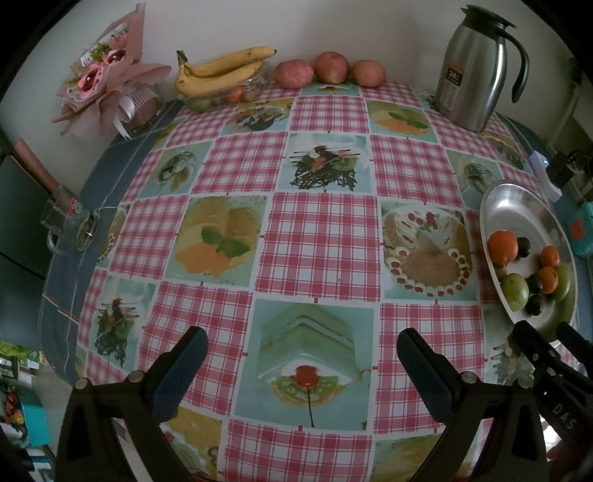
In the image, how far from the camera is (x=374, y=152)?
279mm

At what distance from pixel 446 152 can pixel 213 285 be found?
37.6 centimetres

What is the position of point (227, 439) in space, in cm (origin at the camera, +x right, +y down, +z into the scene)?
(-6.8, 16.6, 15.7)

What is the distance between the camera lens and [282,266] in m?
0.23

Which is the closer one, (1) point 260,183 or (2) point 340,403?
(2) point 340,403

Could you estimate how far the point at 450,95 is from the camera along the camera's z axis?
0.27 meters

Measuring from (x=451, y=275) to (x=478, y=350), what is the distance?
0.09 m

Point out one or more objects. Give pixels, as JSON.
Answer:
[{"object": "pink flower bouquet", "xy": [103, 85]}, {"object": "steel thermos jug", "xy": [474, 71]}, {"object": "glass mug", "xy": [68, 226]}]

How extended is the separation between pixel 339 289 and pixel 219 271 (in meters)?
0.13

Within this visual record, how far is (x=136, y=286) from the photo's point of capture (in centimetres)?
23.6

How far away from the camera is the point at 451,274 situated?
206mm

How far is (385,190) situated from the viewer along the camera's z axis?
0.827 ft

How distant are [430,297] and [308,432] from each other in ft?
0.56

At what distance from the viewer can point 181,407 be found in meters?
0.17

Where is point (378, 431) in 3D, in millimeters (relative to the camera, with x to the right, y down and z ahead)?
(68, 149, 150)

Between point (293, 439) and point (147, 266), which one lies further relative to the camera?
point (147, 266)

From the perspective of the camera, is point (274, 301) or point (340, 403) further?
point (274, 301)

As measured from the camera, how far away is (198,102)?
35.5cm
